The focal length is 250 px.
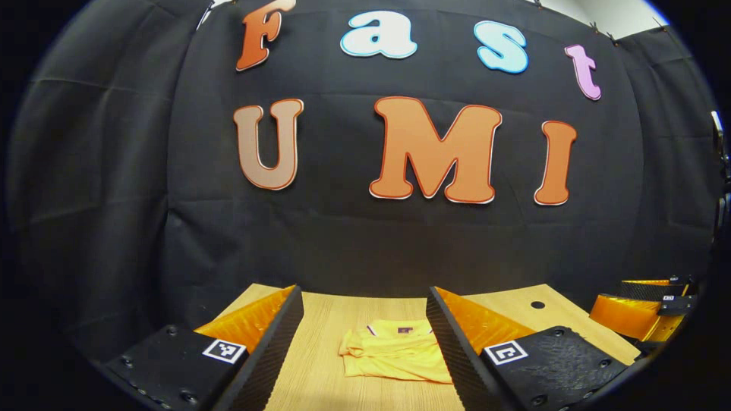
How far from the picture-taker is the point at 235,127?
702 millimetres

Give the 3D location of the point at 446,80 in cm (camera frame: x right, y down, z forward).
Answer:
(24.0, -41.5, 59.4)

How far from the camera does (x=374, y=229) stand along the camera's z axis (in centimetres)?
71.2

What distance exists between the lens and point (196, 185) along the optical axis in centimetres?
69.5

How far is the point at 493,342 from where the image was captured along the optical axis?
3.03 inches

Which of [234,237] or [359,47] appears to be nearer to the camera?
[359,47]

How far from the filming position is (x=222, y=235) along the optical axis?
0.742 meters

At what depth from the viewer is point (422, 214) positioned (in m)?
0.683

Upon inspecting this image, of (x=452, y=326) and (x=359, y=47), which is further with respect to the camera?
(x=359, y=47)

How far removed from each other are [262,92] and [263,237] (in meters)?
0.555

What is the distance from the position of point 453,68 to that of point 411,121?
0.819 feet

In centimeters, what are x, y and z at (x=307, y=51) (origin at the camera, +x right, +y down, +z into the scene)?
(-18.8, -55.2, 60.6)

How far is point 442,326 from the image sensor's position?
0.112 m

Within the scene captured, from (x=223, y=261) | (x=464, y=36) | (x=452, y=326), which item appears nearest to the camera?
(x=452, y=326)

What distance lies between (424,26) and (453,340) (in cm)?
86.9

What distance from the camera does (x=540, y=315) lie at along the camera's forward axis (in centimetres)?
55.5

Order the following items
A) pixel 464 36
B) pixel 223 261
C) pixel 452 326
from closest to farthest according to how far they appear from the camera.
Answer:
pixel 452 326 → pixel 464 36 → pixel 223 261

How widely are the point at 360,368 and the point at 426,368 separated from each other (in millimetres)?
144

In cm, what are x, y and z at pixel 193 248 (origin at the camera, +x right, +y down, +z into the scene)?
(-61.8, 18.9, 70.7)

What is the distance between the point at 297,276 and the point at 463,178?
2.113 ft

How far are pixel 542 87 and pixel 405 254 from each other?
0.812 meters

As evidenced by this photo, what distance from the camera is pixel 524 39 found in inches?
21.03

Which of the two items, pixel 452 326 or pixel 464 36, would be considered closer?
pixel 452 326
